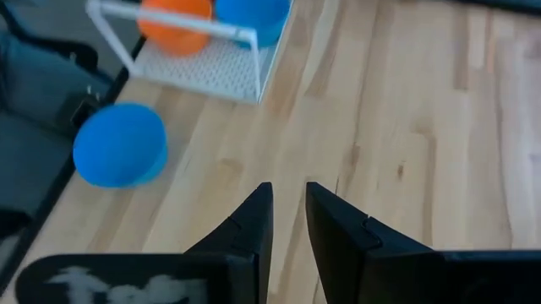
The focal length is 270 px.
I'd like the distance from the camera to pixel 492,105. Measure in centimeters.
43

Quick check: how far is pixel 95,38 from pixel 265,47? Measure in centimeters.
31

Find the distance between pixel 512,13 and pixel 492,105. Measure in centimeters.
22

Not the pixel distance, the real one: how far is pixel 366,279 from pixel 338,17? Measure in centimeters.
53

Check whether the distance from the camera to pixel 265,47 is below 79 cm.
yes

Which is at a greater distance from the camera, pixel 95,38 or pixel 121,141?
pixel 95,38

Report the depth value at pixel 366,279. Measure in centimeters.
6

